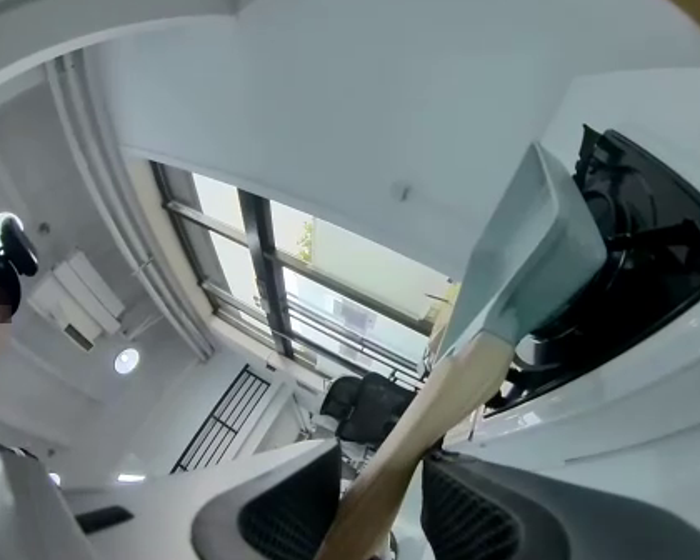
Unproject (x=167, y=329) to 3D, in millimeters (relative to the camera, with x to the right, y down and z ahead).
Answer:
(-4369, 1030, 5307)

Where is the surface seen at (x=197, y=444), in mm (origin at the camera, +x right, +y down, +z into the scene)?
(-3477, 3452, 4433)

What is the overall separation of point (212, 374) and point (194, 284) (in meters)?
2.495

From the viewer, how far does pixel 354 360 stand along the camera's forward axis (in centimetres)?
364.7

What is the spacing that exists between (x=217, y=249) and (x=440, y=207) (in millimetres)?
3239

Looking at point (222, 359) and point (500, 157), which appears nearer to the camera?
point (500, 157)

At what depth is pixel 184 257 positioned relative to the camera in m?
4.145

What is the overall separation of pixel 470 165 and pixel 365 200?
2.014ft

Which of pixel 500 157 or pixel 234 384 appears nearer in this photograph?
pixel 500 157

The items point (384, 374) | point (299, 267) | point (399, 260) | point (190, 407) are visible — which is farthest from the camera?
point (190, 407)

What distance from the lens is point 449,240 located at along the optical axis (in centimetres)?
134.9

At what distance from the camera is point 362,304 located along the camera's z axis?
2543 millimetres

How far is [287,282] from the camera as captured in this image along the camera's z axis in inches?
122.55

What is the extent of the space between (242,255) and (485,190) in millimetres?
2965

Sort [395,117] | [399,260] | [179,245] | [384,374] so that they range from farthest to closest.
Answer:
[179,245] > [384,374] > [399,260] > [395,117]

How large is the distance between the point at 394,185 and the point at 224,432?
5.989m

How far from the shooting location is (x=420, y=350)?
2.692 metres

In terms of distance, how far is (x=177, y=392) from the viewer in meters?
5.123

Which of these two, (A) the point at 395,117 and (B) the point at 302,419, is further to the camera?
(B) the point at 302,419

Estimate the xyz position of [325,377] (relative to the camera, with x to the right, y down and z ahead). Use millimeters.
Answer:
(-502, 1894, 4676)

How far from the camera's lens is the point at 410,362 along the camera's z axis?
2.904 meters

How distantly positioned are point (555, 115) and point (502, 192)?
0.410 m

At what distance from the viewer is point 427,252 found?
57.50 inches
